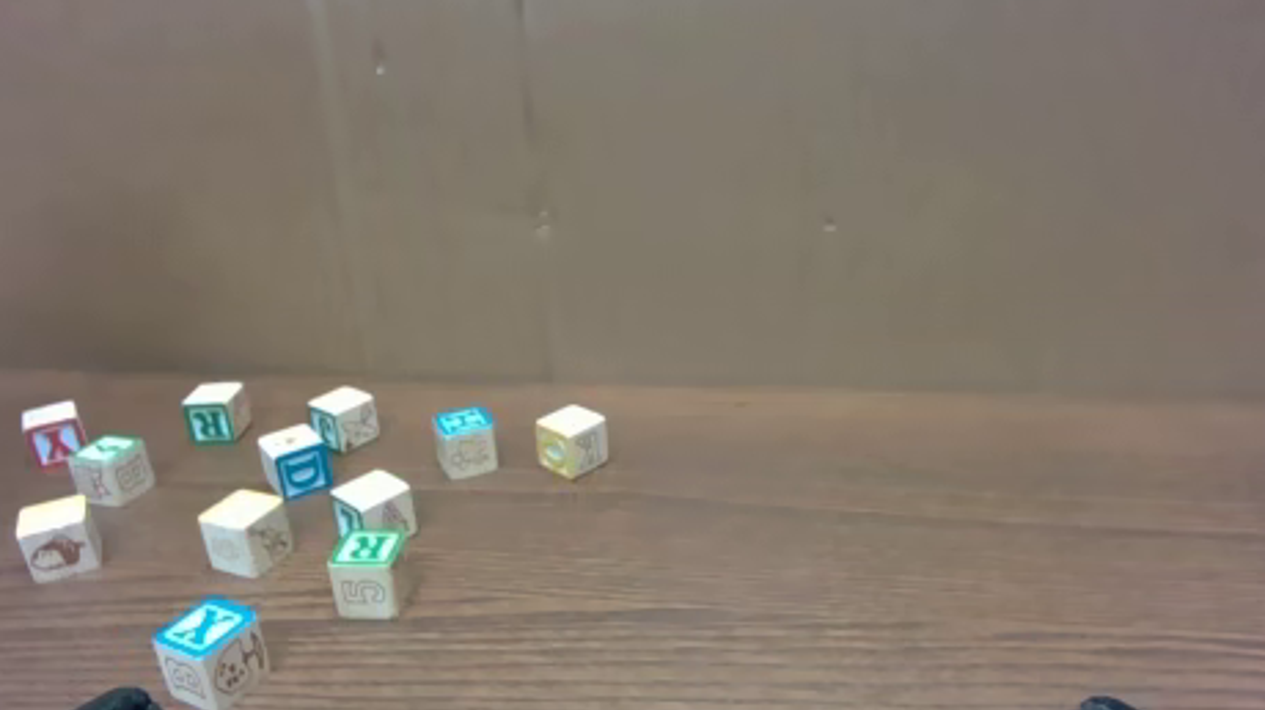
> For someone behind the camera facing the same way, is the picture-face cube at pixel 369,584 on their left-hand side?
yes
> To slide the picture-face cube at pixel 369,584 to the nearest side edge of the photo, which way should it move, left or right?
left
